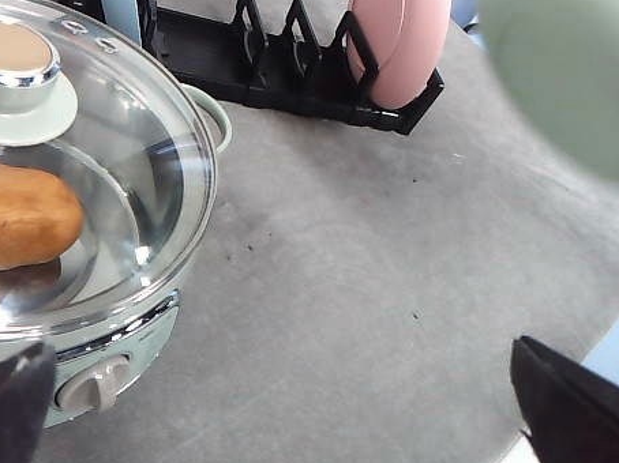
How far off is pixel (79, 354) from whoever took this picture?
Roughly 28.8 centimetres.

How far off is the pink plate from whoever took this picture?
63.1 centimetres.

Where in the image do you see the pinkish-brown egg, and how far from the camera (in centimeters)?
I'd need a view that shows the pinkish-brown egg, and this one doesn't.

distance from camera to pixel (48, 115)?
Looks like 30.1 centimetres.

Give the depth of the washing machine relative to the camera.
I don't see the washing machine anywhere in the frame.

